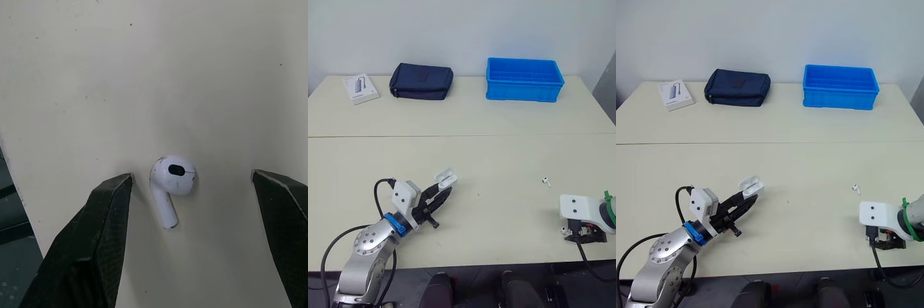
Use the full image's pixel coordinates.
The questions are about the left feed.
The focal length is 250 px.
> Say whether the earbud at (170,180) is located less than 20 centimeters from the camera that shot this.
yes
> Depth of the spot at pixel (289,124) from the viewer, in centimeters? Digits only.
10.0
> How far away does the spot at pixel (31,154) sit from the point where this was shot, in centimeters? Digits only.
11.0
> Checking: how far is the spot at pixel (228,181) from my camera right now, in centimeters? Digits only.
10.5
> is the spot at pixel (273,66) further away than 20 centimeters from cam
no
